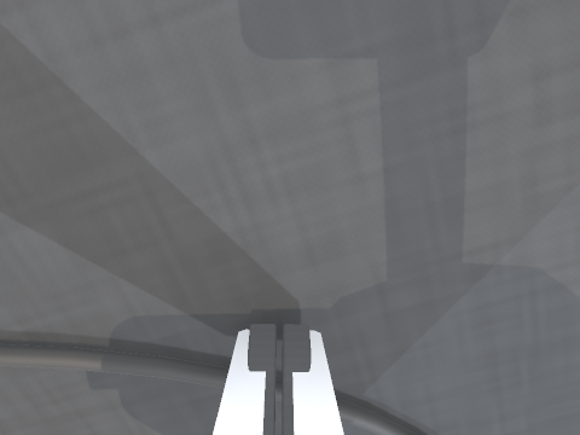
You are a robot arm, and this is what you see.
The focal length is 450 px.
Say the depth of the spot at (424, 303).
a. 5.0 centimetres b. 2.3 centimetres c. 10.9 centimetres
c
Can you tell me which is farther away, the spot at (486, 262) or the spot at (442, 21)?
a. the spot at (442, 21) b. the spot at (486, 262)
b
What's the camera depth reading for the spot at (195, 12)?
a. 5.0 centimetres b. 7.7 centimetres c. 11.8 centimetres
b
Estimate, in the real 3D scene, the distance from the spot at (338, 41) to the spot at (431, 110).
a. 1.2 centimetres b. 4.2 centimetres c. 0.7 centimetres d. 2.3 centimetres
d
Estimate, in the real 3D scene, the distance from the spot at (424, 303) to the spot at (442, 21).
a. 32.5 centimetres b. 18.8 centimetres c. 6.3 centimetres d. 10.8 centimetres
c
